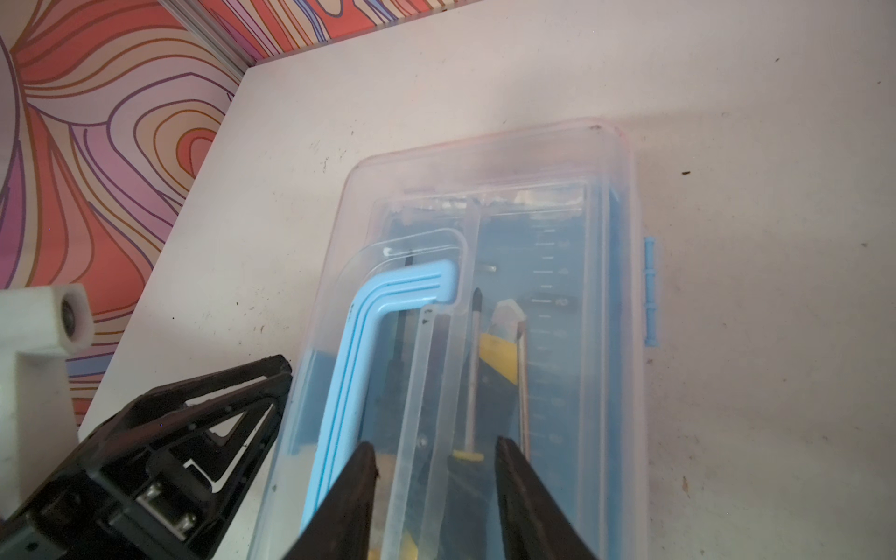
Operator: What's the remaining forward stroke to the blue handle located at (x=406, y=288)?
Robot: 59 mm.
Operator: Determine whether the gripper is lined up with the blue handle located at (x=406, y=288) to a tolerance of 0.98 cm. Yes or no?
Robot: No.
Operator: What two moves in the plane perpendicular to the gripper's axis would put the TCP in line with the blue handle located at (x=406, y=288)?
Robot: Left by 9 mm, up by 22 mm.
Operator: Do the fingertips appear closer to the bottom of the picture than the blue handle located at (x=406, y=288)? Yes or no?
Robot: Yes.
